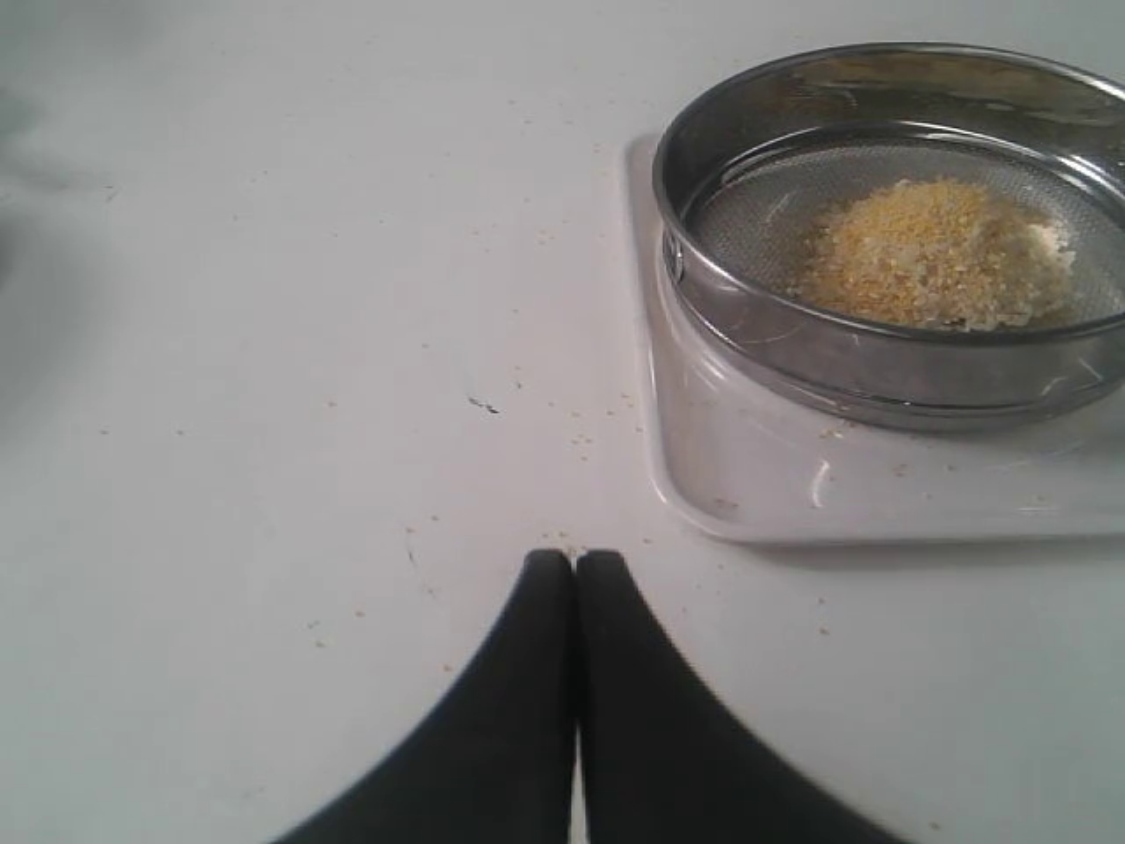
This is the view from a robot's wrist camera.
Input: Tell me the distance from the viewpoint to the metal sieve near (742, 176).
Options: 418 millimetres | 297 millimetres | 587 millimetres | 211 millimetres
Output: 418 millimetres
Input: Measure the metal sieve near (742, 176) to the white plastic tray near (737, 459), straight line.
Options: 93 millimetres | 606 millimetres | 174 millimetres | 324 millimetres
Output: 174 millimetres
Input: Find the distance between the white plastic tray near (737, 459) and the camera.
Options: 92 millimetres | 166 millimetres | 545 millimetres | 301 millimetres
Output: 301 millimetres
